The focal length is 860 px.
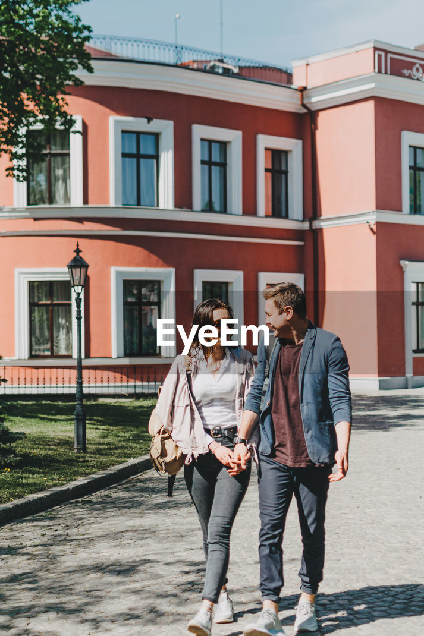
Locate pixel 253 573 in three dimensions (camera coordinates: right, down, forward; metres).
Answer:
(0.31, 1.92, 6.41)

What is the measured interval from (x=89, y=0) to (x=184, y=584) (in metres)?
13.5

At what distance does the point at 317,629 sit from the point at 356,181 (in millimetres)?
23346

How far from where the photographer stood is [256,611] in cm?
545

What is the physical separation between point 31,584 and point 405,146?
23645 mm

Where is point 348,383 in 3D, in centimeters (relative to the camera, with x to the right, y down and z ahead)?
(82, 39, 513)

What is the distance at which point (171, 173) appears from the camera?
25582mm

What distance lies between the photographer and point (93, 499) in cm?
1011

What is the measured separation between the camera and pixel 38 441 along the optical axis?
47.0ft

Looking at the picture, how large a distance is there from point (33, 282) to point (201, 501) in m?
20.4

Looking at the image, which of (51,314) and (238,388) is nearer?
(238,388)

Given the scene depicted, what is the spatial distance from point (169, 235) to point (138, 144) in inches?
111

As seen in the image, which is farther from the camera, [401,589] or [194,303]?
[194,303]

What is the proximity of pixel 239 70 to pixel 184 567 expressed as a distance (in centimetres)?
2689

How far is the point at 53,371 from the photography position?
80.8 ft

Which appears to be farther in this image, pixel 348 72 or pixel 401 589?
pixel 348 72

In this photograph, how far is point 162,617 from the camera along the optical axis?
538 cm

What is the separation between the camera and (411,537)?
7.43 m

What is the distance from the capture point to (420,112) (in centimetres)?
2791

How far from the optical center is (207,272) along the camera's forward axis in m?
26.3

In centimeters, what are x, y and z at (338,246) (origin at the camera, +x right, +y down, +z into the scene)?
(411, -232, 2786)
